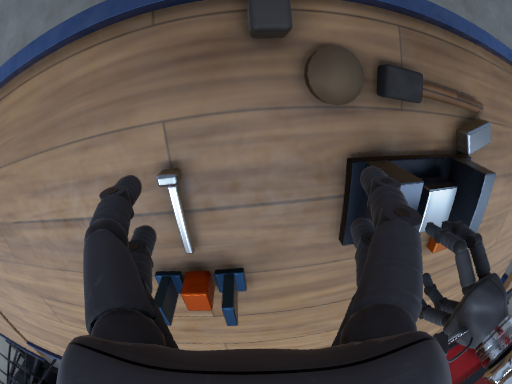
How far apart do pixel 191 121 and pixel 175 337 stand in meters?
0.51

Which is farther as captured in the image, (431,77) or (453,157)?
(453,157)

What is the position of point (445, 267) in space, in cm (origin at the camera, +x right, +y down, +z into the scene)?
(51.1, 20.4, 43.6)

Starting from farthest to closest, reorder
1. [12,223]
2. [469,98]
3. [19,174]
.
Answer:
[12,223] > [19,174] > [469,98]

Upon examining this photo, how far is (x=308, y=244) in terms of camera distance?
1.162ft

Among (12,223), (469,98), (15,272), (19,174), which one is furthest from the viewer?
(15,272)

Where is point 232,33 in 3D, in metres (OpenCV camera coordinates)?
(-0.028, -0.188, 0.222)

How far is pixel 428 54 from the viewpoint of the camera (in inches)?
9.08

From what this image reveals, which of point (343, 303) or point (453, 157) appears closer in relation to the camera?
point (453, 157)

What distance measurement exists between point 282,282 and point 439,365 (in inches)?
15.41

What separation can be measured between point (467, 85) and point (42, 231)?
87.3 centimetres

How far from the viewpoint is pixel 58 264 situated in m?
0.35

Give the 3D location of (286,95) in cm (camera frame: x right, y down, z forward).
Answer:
(3.7, -11.8, 25.8)

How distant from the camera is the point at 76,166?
27.3cm

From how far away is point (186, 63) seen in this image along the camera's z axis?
234mm

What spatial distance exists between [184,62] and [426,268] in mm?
638

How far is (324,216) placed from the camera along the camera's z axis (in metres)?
0.33

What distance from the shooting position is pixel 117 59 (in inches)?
8.65

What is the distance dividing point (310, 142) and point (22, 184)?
529 millimetres

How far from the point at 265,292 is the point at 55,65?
52.9 centimetres

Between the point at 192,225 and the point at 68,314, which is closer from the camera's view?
the point at 192,225

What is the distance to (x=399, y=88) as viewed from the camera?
230 mm

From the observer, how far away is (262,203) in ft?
1.04
